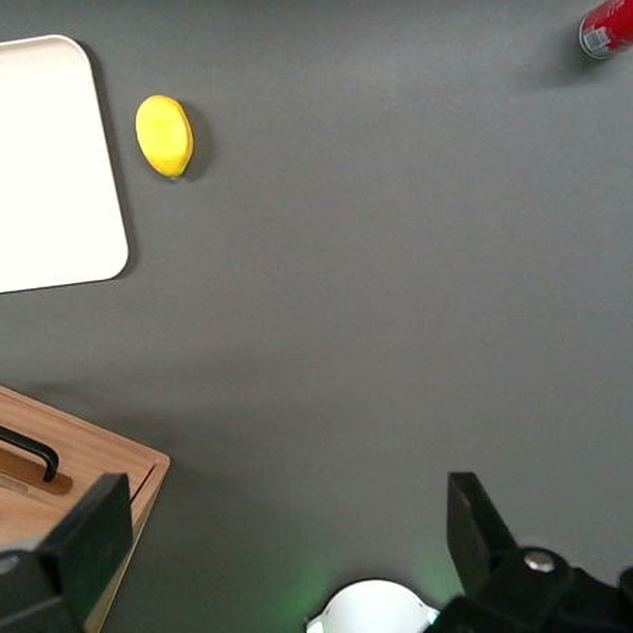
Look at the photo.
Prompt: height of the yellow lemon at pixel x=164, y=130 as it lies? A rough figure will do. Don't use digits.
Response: Four centimetres

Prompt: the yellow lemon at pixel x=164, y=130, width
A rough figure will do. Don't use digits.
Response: Five centimetres

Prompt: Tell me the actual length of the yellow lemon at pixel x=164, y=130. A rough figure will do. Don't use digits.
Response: Eight centimetres

